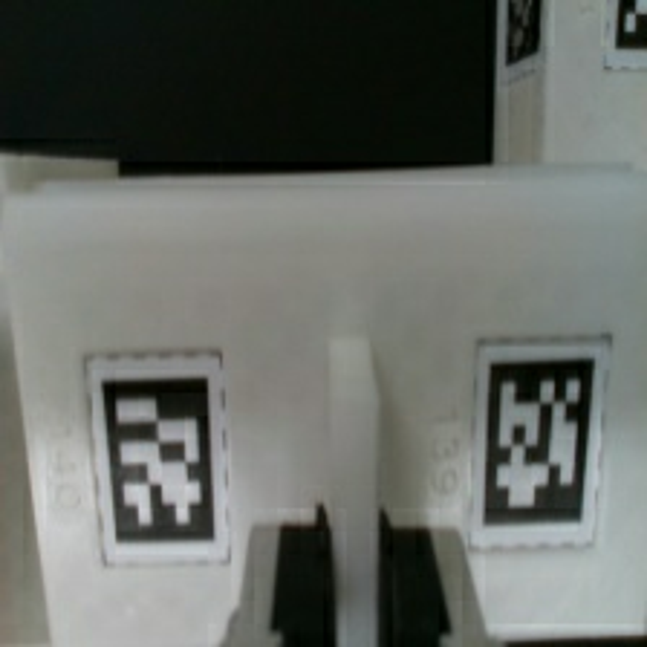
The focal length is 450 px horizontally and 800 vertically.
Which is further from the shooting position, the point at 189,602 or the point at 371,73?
the point at 371,73

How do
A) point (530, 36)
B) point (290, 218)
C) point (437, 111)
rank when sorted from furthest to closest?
point (437, 111)
point (530, 36)
point (290, 218)

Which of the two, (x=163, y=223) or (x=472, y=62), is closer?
(x=163, y=223)

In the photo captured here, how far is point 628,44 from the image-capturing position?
0.382ft

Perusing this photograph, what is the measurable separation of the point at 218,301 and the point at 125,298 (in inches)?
0.61

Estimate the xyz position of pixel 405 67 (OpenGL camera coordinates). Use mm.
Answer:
(25, 45, -145)

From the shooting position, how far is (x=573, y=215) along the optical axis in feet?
0.25

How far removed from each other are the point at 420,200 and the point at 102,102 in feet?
0.36

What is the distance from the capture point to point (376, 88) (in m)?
0.14

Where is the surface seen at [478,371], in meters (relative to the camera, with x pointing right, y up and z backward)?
(0.026, -0.005, -0.080)

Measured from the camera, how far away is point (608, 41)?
0.12 meters

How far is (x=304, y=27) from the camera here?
14.2 cm

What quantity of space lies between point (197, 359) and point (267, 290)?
1.4cm

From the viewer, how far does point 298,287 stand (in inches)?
3.07

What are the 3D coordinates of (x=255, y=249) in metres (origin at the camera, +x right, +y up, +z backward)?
(-0.012, 0.007, -0.077)

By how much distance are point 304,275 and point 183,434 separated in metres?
0.03

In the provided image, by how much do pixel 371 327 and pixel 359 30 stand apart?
3.24 inches

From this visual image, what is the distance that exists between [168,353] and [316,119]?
8.0cm

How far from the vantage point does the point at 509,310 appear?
0.08m

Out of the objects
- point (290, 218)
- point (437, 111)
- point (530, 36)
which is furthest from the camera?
point (437, 111)

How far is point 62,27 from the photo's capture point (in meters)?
0.14

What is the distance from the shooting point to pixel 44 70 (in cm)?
13.8
